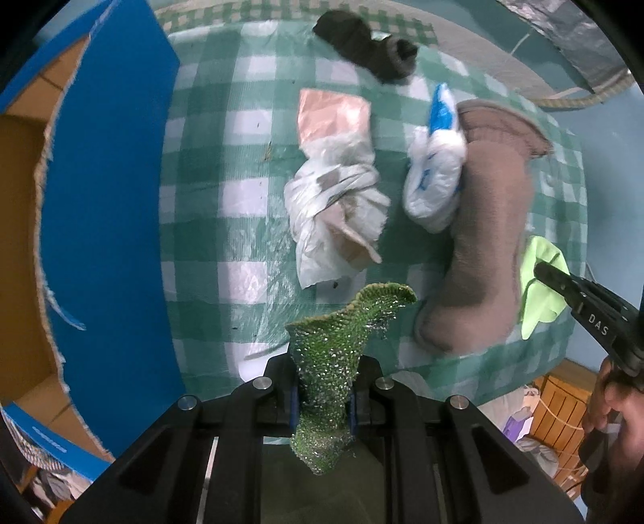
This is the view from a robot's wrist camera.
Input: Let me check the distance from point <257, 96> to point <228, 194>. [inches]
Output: Approx. 2.8 in.
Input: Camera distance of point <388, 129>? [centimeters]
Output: Approx. 14.7 cm.
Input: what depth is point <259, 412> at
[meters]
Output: Approx. 0.070 m.
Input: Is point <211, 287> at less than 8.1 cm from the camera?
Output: No.
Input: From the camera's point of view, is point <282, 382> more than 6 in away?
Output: No.
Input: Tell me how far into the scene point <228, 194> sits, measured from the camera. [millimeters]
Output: Approx. 138 mm.
